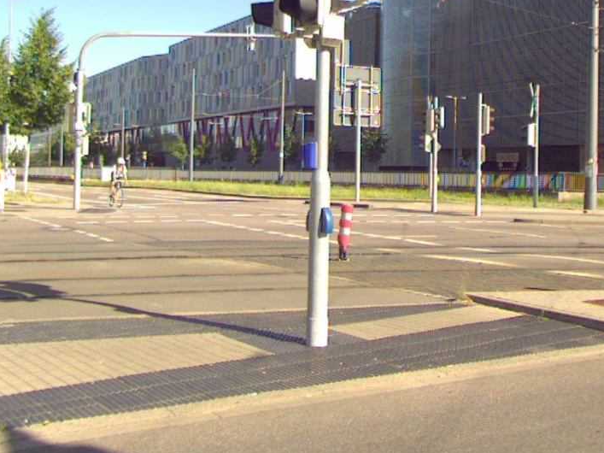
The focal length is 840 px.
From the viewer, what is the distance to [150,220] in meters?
18.5

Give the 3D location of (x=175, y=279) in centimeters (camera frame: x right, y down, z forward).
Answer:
(-141, 56, 959)

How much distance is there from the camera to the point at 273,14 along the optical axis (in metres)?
6.44

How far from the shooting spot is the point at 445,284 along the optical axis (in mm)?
9609

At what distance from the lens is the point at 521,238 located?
16.3 m

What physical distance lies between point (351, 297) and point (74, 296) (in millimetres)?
2687

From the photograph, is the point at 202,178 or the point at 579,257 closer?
the point at 579,257

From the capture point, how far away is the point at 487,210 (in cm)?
2415

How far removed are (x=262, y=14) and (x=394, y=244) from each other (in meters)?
8.66

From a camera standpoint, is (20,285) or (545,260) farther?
(545,260)

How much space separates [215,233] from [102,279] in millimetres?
6569

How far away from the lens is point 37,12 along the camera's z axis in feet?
110

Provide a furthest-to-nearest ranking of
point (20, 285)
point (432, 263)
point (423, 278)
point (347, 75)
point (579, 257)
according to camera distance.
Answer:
1. point (347, 75)
2. point (579, 257)
3. point (432, 263)
4. point (423, 278)
5. point (20, 285)

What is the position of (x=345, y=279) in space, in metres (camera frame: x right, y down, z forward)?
(0.51, 0.59, 9.80)

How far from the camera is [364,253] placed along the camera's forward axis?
12631 millimetres

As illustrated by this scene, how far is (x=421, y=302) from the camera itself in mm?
8134

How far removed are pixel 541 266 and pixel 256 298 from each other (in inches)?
183

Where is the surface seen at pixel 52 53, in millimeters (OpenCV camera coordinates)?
(-10015, -6707, 33761)

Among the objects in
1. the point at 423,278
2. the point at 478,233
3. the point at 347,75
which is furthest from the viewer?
the point at 347,75

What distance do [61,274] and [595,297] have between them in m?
5.86

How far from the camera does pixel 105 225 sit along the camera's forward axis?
17.6 meters

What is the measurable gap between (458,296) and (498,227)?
32.9 feet

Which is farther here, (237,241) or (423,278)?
(237,241)
